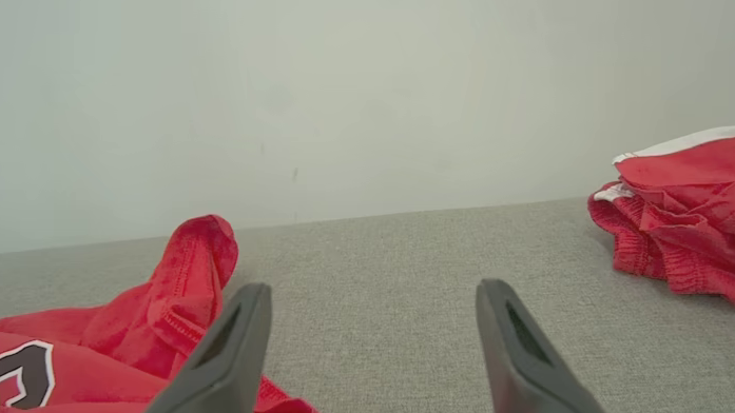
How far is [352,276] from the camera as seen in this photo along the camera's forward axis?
1.195 feet

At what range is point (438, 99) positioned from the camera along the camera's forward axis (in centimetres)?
59.5

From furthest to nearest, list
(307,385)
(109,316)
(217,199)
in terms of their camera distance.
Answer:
(217,199), (109,316), (307,385)

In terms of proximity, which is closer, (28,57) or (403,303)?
(403,303)

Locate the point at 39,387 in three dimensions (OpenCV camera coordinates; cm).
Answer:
(-15.5, 8.5, 24.4)

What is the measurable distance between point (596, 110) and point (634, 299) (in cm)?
34.1

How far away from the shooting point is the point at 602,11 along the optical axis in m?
0.55

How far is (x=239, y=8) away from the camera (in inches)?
22.57

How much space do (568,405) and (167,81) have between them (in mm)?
616

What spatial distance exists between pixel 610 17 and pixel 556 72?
7.5cm

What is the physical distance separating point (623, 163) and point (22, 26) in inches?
24.92

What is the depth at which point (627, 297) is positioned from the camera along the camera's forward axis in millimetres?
305

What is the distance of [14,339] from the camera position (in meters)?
0.27

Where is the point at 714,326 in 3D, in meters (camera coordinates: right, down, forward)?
(0.192, 0.066, 0.275)

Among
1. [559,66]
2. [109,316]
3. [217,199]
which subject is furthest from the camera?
[217,199]

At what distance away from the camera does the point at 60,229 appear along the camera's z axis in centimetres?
69.8

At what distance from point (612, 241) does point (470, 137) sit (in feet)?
0.87

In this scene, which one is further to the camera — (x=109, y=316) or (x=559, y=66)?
(x=559, y=66)

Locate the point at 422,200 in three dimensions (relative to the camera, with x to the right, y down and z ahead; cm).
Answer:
(6.8, -0.7, 64.3)

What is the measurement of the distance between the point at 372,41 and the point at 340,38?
1.39 inches

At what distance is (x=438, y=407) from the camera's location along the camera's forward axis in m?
0.24

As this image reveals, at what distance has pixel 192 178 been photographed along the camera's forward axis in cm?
65.5
